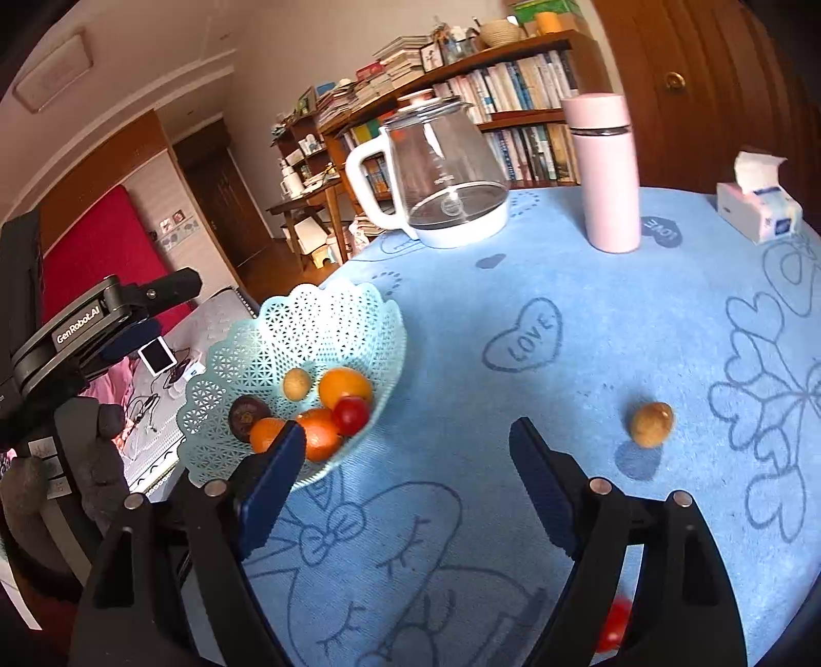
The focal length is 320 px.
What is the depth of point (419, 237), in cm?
41.6
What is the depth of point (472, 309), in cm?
27.9
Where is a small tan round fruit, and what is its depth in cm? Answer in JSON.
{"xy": [651, 425], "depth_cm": 12.6}
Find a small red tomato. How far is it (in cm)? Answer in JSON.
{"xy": [352, 413], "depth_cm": 19.4}
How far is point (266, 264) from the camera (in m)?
4.019
